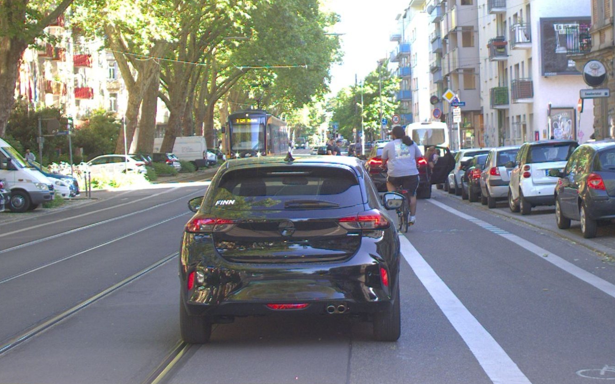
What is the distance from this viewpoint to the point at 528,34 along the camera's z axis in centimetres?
7777

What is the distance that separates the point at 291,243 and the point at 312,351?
0.93m

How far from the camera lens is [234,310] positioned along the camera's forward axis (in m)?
11.5

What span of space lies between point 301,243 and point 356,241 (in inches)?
15.7

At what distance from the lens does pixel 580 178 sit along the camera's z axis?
2669cm

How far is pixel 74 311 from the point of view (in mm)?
15476

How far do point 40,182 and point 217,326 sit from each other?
1480 inches

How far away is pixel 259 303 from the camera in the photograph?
36.1 ft

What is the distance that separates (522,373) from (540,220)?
20.6 metres

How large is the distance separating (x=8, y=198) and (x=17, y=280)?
80.2 ft

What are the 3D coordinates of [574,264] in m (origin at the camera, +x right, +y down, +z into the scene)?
(3.49, 0.95, 20.65)

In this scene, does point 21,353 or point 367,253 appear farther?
point 21,353

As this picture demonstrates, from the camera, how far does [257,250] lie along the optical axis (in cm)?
1140

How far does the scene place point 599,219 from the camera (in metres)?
24.5

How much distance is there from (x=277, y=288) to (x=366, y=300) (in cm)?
66

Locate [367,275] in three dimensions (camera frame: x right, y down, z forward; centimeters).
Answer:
(43, 59, 1135)

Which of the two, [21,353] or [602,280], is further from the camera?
[602,280]

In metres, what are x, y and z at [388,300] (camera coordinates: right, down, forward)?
(0.59, 0.78, 11.45)

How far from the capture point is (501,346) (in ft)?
40.3

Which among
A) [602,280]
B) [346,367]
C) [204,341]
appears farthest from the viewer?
[602,280]

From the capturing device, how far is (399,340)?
38.6 ft

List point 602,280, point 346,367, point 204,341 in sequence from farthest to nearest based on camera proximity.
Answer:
point 602,280, point 204,341, point 346,367
